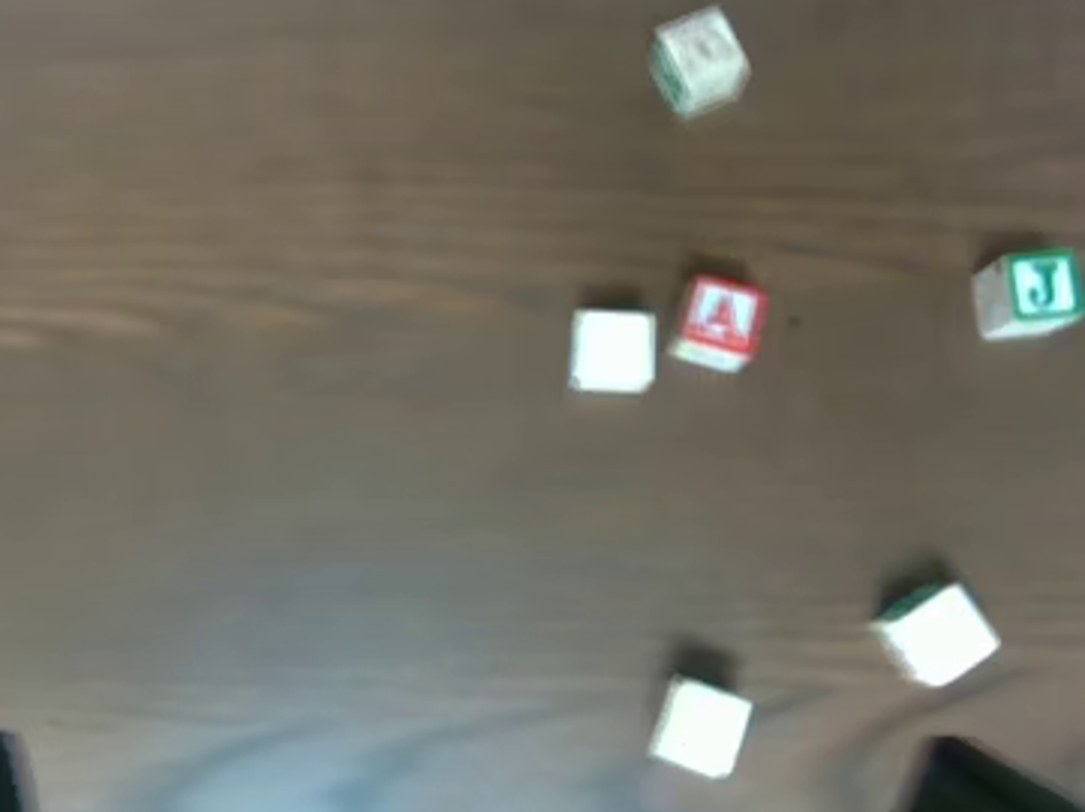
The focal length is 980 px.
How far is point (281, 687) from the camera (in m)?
0.434
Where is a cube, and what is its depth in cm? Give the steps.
Location: (1032, 302)
Edge pixels: (1023, 252), (1033, 336)
Apparent size = sqrt((1033 - 1023)**2 + (336 - 252)**2) = 85 px
True size ~ 3.6 cm
Depth = focal length * true size / apparent size = 980 * 3.6 / 85 = 41.5 cm
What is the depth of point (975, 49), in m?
0.459
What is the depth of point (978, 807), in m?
0.082
